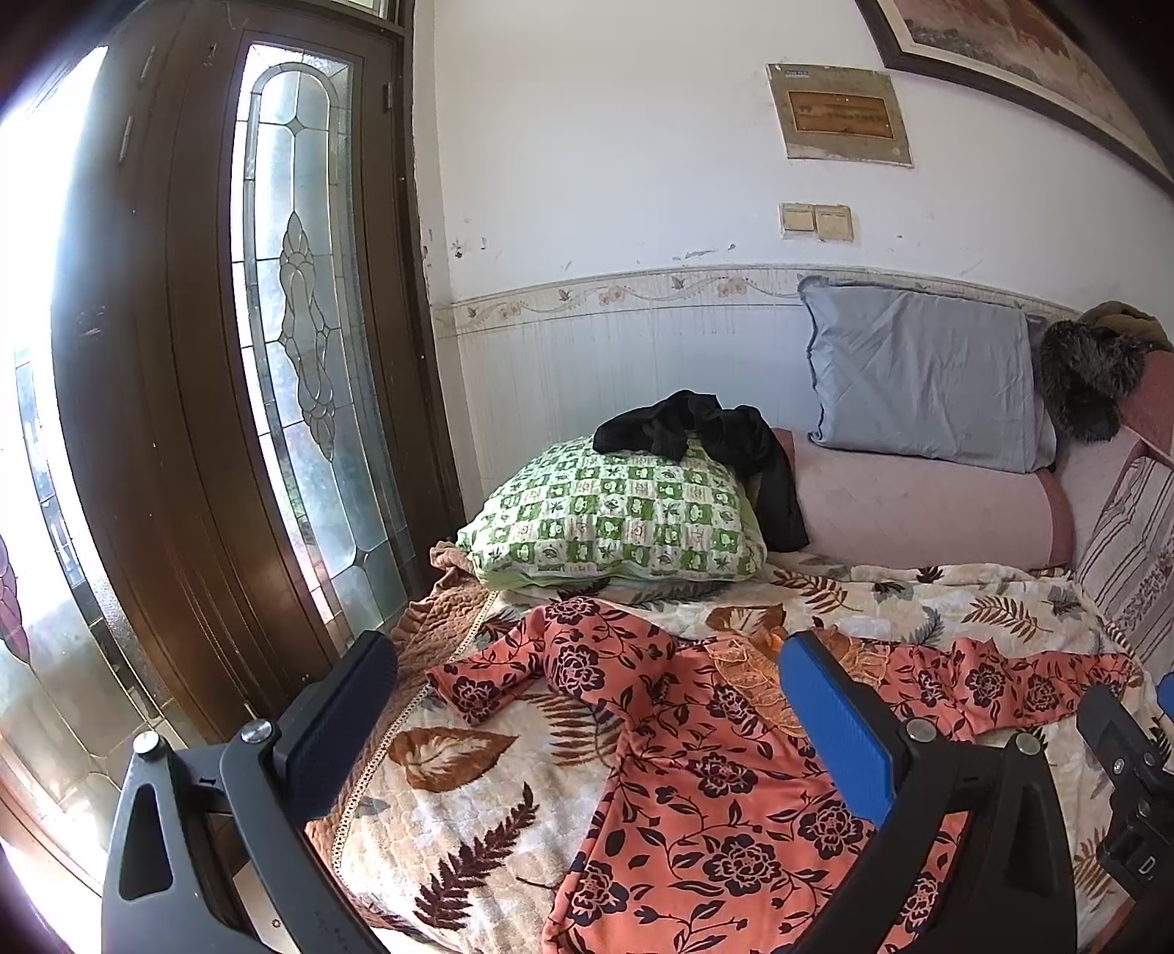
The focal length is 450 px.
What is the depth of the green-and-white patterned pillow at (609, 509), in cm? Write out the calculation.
Physical size ≈ 22.0 cm
Edge pixels: (608, 454), (612, 576)
Apparent size = √((612 - 608)² + (576 - 454)²) = 122 px
Depth = focal length · physical size / apparent size = 450 · 22.0 / 122 = 81.1 cm
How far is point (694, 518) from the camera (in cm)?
71.6
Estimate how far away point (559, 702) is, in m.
0.56
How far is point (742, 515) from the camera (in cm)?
79.1
